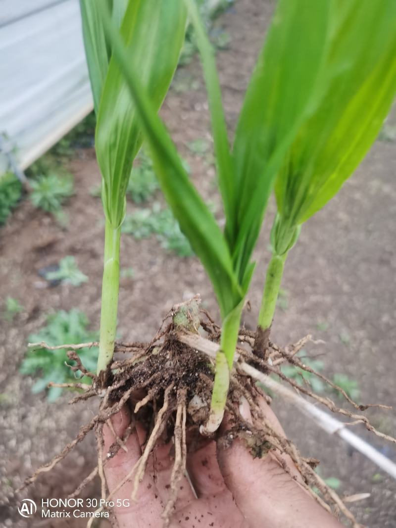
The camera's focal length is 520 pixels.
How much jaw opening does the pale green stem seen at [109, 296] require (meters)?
0.007 meters
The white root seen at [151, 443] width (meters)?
0.003 meters
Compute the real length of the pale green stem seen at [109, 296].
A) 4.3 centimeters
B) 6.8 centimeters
B)
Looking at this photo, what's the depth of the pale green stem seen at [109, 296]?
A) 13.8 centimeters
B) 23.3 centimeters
B)
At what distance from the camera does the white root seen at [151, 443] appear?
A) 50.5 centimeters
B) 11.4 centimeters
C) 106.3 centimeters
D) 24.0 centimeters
D)
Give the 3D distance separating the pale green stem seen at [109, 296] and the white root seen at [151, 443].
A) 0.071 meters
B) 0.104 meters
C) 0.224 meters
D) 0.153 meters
A)
